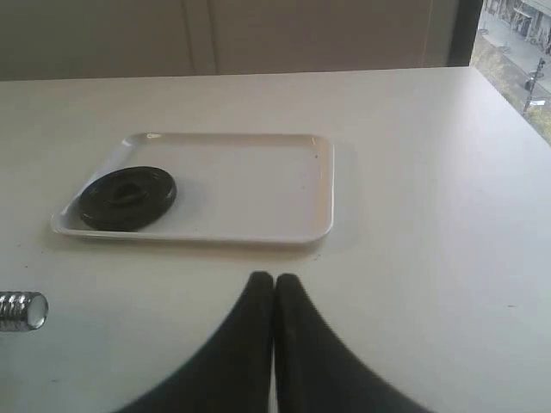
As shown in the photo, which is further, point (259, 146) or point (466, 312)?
point (259, 146)

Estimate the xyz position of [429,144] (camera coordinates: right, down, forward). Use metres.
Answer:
(0.181, -0.052, 0.499)

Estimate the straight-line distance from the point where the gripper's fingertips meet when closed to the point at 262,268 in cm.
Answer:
24.3

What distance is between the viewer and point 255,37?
2.351ft

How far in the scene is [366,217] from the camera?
404mm

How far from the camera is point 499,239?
1.201 ft

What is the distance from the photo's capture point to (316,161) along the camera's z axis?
0.486 m

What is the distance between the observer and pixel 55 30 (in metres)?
0.714

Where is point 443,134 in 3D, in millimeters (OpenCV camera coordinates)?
(204, -65, 514)

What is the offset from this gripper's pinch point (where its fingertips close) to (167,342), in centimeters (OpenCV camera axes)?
(-7.7, 8.0, 18.7)

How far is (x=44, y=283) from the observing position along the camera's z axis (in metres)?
0.365

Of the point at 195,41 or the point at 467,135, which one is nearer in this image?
the point at 467,135

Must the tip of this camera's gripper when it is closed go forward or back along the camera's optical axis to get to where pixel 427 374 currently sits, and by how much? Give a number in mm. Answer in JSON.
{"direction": "forward", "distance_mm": 154}

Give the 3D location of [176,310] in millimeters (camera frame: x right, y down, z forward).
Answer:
(-76, 95, 331)

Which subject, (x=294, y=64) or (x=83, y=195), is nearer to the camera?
(x=83, y=195)

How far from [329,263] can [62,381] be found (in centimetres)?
21.2

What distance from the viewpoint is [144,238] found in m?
0.394

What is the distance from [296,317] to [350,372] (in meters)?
0.021

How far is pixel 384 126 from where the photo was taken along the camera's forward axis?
541 millimetres

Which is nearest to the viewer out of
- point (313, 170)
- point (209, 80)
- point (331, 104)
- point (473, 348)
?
point (473, 348)

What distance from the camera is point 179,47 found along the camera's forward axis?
727 millimetres

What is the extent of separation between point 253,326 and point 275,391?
22mm

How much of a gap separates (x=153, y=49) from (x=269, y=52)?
7.76 inches

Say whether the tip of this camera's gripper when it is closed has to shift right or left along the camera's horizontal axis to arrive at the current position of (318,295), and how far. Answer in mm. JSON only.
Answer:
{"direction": "right", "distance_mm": 35}

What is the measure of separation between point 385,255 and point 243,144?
241 mm

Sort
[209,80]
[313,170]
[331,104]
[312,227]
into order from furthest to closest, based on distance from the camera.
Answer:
[209,80], [331,104], [313,170], [312,227]

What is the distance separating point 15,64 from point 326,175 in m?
0.619
